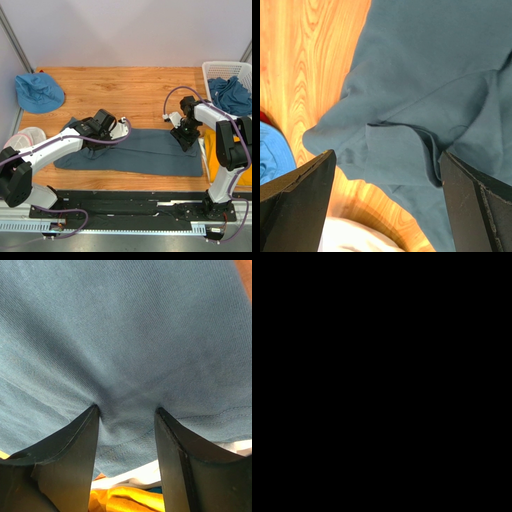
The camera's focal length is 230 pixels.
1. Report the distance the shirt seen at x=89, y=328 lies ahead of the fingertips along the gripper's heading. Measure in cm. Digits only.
0.9
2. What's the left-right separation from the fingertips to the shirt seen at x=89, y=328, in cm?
1.7 left
